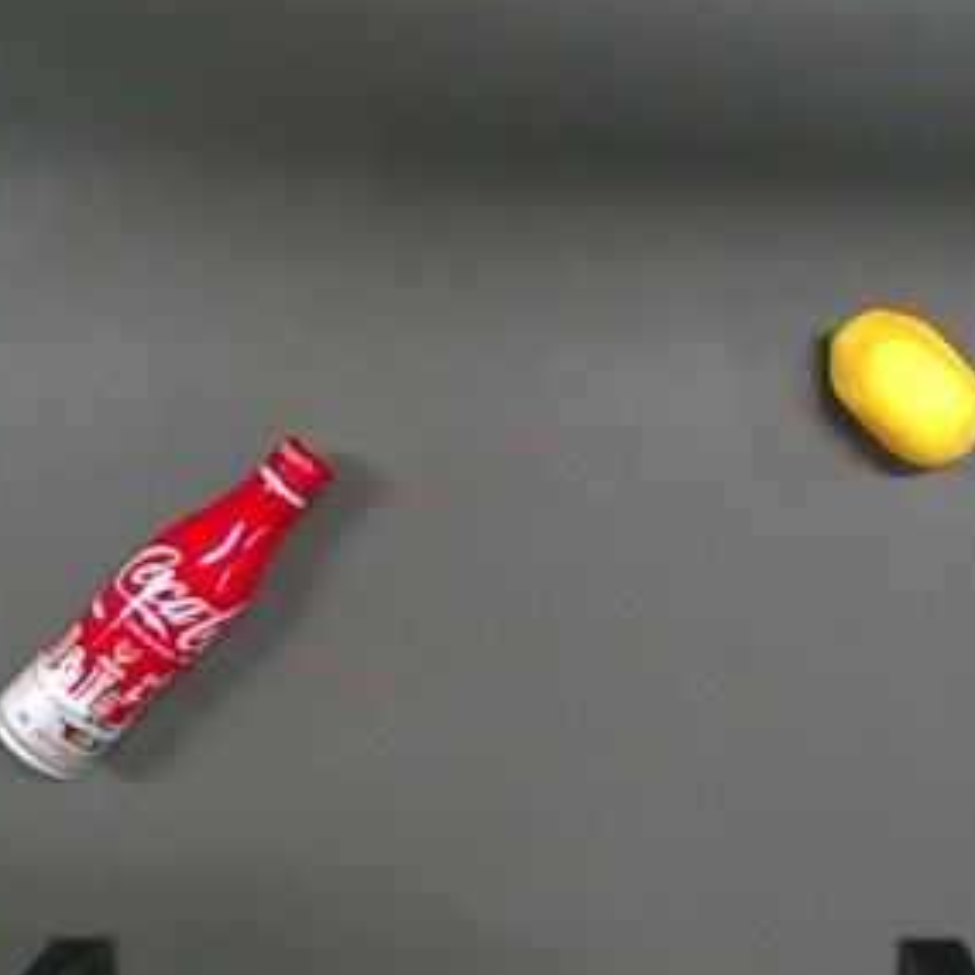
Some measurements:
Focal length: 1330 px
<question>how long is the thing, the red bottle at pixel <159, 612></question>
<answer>about 198 mm</answer>
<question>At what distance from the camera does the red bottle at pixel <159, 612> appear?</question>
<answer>about 585 mm</answer>
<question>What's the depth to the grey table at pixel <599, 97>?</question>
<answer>about 643 mm</answer>
